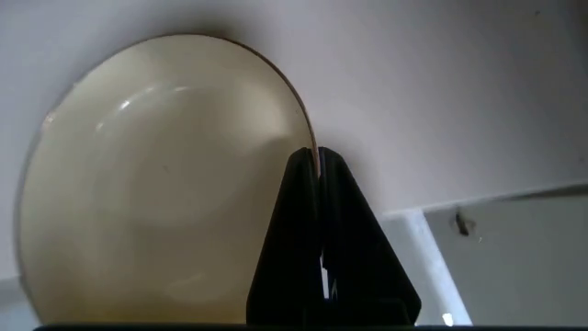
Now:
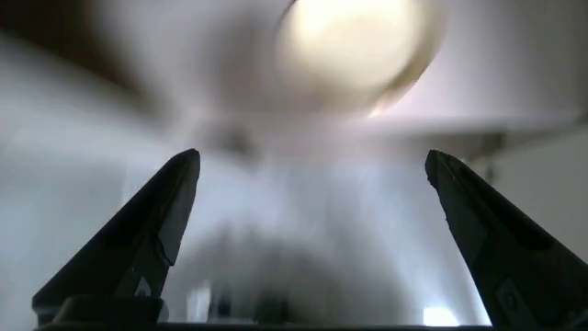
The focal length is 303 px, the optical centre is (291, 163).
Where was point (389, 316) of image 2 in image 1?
out of view
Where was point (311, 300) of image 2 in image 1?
out of view
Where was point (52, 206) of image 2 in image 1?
out of view
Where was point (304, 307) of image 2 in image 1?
out of view
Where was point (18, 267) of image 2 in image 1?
out of view
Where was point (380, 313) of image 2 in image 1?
out of view
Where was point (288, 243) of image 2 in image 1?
out of view
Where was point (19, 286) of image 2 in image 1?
out of view
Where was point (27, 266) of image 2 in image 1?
out of view
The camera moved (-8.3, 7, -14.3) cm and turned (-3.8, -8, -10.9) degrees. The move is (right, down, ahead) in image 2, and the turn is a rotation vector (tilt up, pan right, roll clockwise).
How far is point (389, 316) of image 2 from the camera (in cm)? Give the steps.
Same point in image 1: out of view, so can't triangulate
Depth by eye ≈ 63.9 cm
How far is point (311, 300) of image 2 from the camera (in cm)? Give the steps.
Same point in image 1: out of view, so can't triangulate
Depth by eye ≈ 68.1 cm
